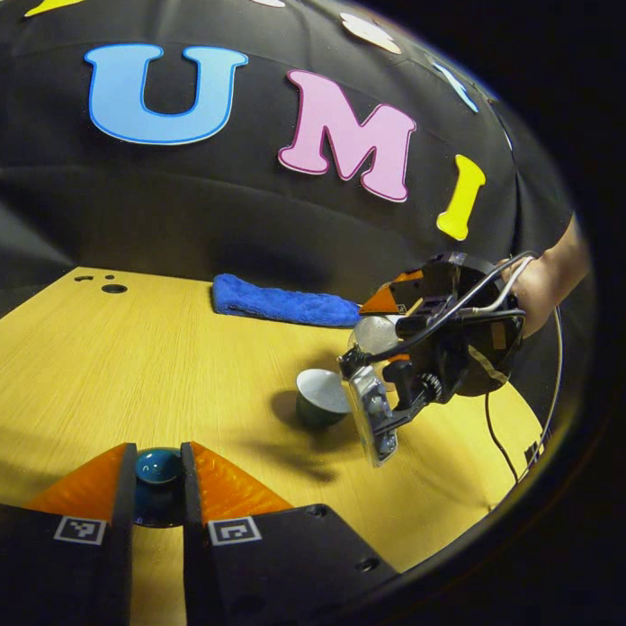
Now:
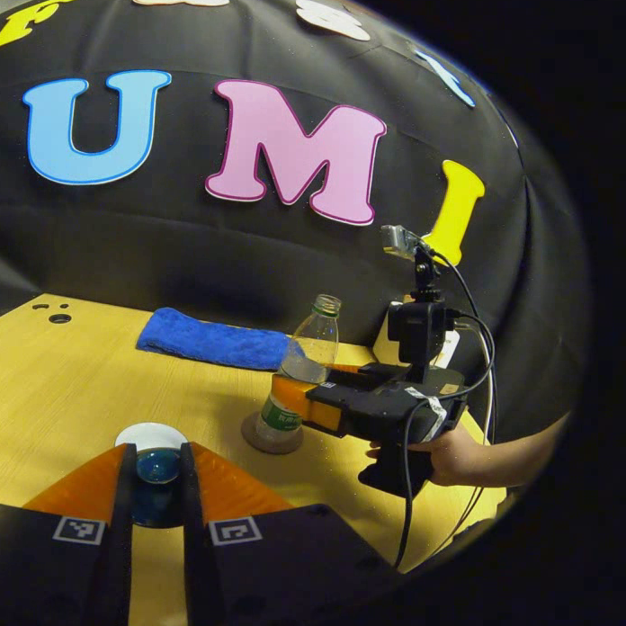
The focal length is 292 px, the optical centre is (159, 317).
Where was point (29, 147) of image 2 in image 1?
[90, 104]
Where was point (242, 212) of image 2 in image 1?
[306, 184]
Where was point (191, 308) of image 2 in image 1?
[249, 276]
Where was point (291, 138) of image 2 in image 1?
[348, 125]
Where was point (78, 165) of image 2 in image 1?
[151, 124]
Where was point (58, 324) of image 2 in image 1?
[115, 294]
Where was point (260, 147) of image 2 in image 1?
[325, 129]
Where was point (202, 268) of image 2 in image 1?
[266, 235]
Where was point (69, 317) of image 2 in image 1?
[124, 287]
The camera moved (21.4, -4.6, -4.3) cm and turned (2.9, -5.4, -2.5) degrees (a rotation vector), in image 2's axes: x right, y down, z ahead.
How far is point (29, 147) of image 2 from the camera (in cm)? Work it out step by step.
Same point in image 1: (90, 104)
Lens distortion: too large to triangulate
Depth ≈ 51.2 cm
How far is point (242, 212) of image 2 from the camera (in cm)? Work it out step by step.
Same point in image 1: (306, 184)
Lens distortion: too large to triangulate
Depth ≈ 54.5 cm
